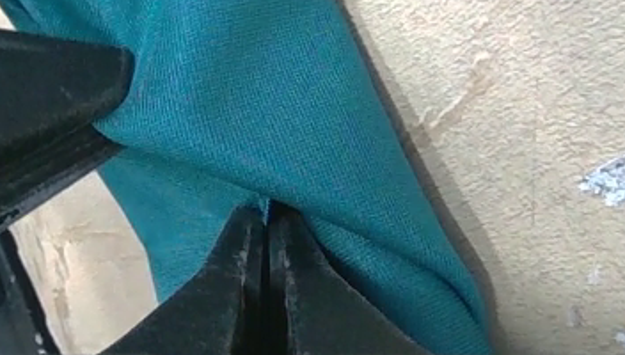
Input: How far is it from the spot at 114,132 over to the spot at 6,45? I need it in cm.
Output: About 2.3 cm
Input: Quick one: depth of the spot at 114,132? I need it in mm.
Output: About 121 mm
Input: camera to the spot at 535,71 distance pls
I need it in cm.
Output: About 10.8 cm
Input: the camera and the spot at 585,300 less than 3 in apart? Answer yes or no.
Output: No
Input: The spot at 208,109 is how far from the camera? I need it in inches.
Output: About 4.7 in
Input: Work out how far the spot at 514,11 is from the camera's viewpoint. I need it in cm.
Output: About 10.7 cm
